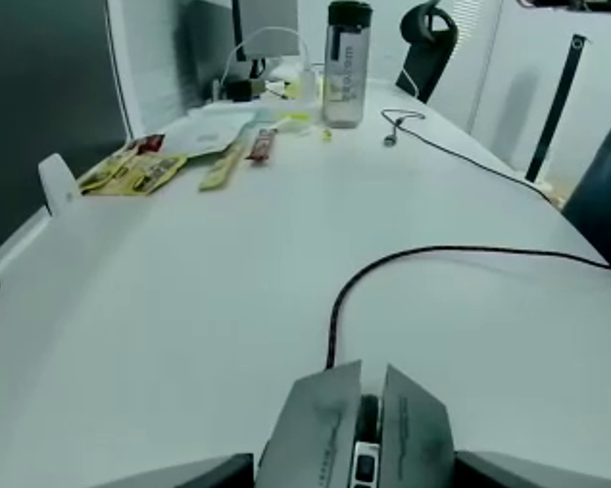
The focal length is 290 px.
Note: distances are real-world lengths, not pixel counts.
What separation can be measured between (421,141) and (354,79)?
0.496ft

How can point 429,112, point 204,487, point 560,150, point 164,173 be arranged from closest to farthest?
point 204,487, point 164,173, point 429,112, point 560,150

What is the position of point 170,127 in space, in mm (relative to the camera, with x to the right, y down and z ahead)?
(-275, -241, 586)

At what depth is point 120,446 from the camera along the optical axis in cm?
10.3

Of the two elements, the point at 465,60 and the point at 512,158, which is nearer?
the point at 465,60

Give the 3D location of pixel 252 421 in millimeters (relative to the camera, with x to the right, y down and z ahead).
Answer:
(-26, 76, 112)

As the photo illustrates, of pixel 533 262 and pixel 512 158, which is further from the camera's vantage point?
pixel 512 158

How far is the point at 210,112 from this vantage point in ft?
1.724

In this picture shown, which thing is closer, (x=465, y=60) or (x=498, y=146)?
(x=465, y=60)

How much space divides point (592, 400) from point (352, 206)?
23.7 cm

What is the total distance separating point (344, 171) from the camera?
1.097ft

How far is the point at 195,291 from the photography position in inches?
7.15

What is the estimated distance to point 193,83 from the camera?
697 millimetres

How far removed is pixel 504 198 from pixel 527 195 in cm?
5.4

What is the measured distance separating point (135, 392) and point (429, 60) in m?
1.219

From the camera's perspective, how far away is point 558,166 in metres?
1.346

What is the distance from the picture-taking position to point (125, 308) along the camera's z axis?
173 millimetres

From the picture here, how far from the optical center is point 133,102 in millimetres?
469

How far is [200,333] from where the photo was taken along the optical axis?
15.4 centimetres

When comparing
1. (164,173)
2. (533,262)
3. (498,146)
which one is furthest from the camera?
(498,146)

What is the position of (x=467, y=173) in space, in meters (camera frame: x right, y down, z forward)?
(0.211, -0.103, 0.355)

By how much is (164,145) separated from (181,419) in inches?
14.56

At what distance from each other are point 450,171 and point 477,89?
1.569 meters
